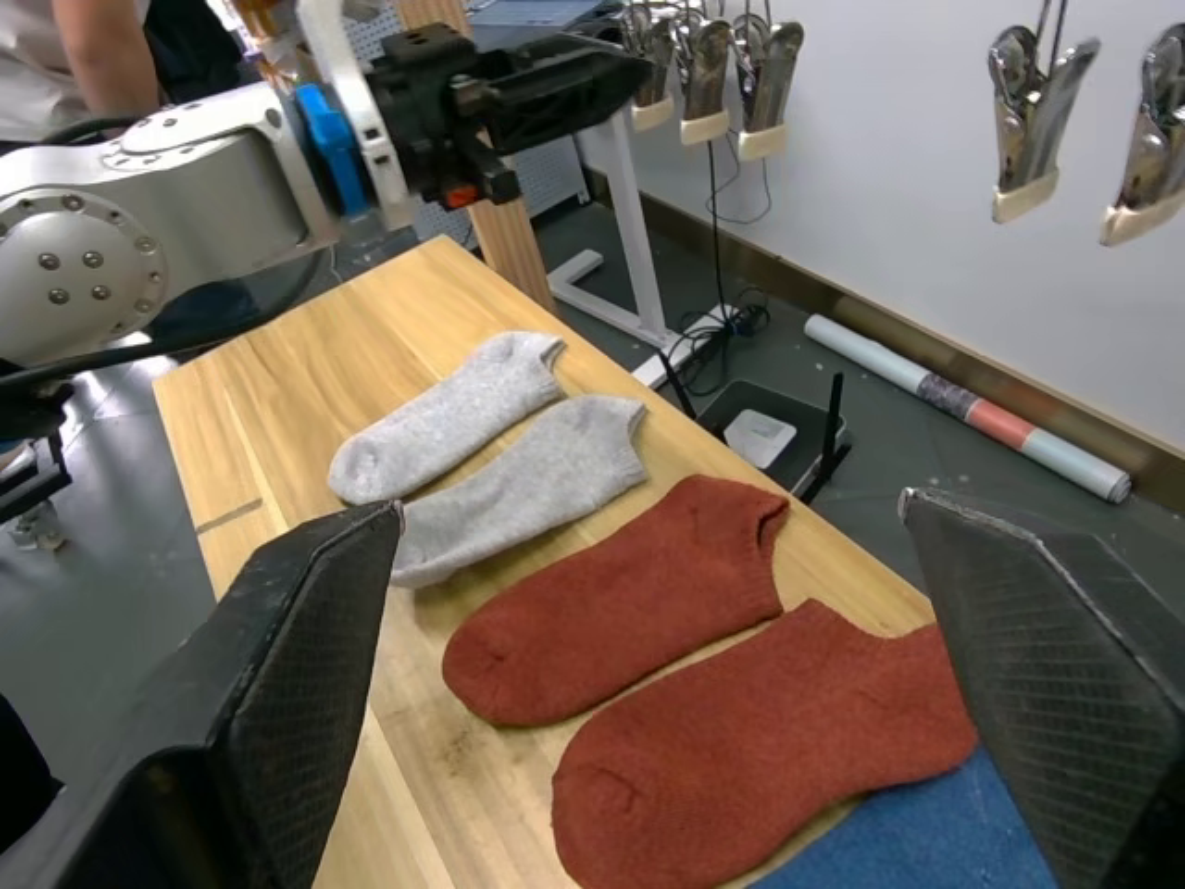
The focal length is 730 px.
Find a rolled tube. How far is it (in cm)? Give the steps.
Location: (963, 402)
Endpoints: (806, 321), (1127, 493)
Apparent span = √((1127 − 806)² + (493 − 321)²) = 364 px
Actual span ≈ 59.2 cm
Depth = focal length × actual span ÷ apparent span = 730 × 59.2 ÷ 364 = 118.7 cm
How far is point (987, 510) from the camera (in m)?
0.09
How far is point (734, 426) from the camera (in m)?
1.24
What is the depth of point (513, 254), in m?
0.66
